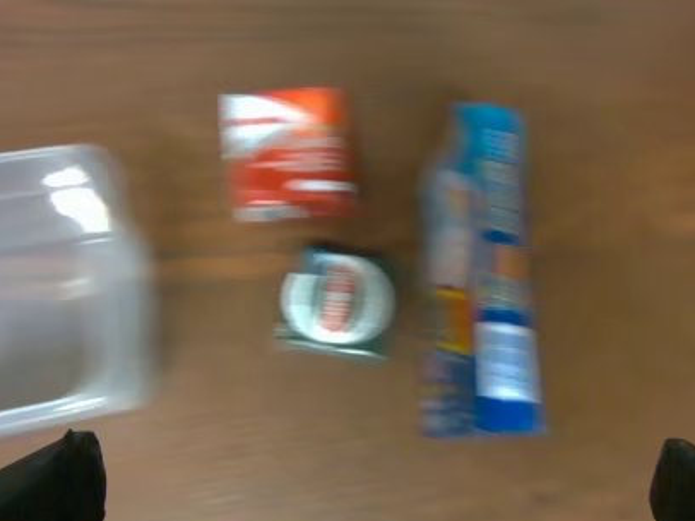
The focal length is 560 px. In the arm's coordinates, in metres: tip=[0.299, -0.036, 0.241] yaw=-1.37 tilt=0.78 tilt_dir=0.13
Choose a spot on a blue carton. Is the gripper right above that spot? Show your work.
Blue carton: pixel (481, 271)
Where the gripper would land: (345, 480)
Offset right in the image: about 0.060 m
Offset up in the image: about 0.095 m
Image right, in the arm's axes = (cos(yaw), sin(yaw)) = (cos(-1.37), sin(-1.37)) = (0.199, -0.980)
Image up, in the arm's axes = (-sin(yaw), cos(yaw)) = (0.980, 0.199)
Move = offset right * image right + offset up * image up = 0.060 * (0.199, -0.980) + 0.095 * (0.980, 0.199) = (0.105, -0.040) m
Goal = tip + move = (0.299, -0.036) + (0.105, -0.040) = (0.404, -0.076) m
Length of the move = sqrt(0.105^2 + (-0.040)^2) = 0.112 m
Lined up (within 0.02 m)? 0.112 >= 0.02, so no
